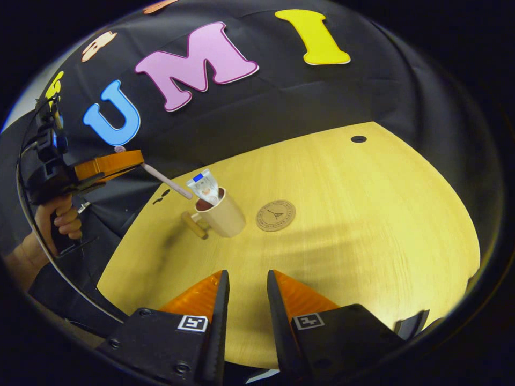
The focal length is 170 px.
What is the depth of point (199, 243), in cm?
40.5
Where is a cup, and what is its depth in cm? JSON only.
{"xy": [222, 215], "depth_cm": 33.8}
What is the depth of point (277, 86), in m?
0.45
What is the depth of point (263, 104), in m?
0.51
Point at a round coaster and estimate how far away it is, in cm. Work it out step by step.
Pixel: (275, 216)
Edge pixels: (256, 222), (295, 209)
Apparent size = √((295 − 256)² + (222 − 209)²) = 41 px
Real size ≈ 9.0 cm
Distance from the camera = focal length × real size ÷ apparent size = 170 × 9.0 ÷ 41 = 37.3 cm
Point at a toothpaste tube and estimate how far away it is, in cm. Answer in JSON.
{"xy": [203, 185], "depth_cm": 31.5}
